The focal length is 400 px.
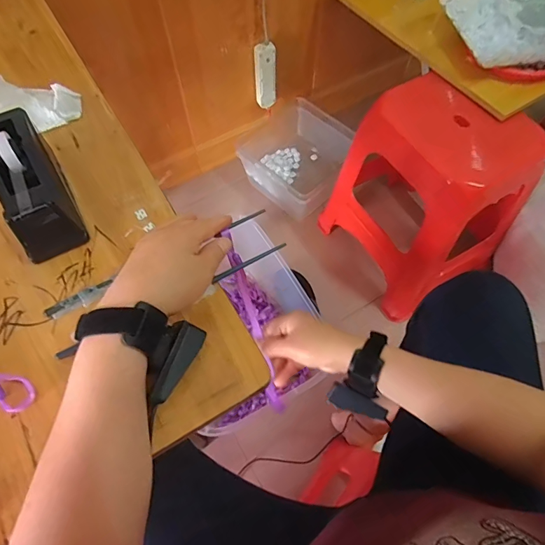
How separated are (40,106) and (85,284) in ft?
0.884

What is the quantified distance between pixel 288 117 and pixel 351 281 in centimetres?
61.0

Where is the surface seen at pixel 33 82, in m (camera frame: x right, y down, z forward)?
(-0.324, -0.257, 0.546)

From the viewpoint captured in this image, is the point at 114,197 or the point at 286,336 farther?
the point at 286,336

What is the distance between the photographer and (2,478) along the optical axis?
0.322 m

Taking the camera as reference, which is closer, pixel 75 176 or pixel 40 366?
pixel 40 366

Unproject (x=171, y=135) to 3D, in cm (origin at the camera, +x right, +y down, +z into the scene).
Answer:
(-29.0, -39.5, 116.3)

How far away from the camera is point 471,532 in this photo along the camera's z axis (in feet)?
0.824

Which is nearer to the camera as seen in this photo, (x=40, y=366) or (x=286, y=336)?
(x=40, y=366)

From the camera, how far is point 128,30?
924 millimetres

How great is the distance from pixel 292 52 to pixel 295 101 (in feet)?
0.517

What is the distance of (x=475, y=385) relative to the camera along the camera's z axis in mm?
422

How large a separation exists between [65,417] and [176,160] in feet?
3.368

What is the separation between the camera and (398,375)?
46.9 cm

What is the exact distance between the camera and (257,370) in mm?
362

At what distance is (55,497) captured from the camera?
25.4 centimetres

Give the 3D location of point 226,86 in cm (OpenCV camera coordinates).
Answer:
(-13.4, -54.4, 117.8)

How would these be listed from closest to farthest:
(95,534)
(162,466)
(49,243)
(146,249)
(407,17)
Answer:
(95,534)
(146,249)
(49,243)
(162,466)
(407,17)

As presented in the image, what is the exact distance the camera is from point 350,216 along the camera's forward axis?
1126mm

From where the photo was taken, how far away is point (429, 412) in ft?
1.469

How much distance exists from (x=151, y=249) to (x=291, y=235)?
36.50 inches

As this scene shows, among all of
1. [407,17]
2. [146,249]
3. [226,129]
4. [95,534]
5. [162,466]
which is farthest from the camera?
[226,129]

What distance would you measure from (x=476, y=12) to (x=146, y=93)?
0.796 meters
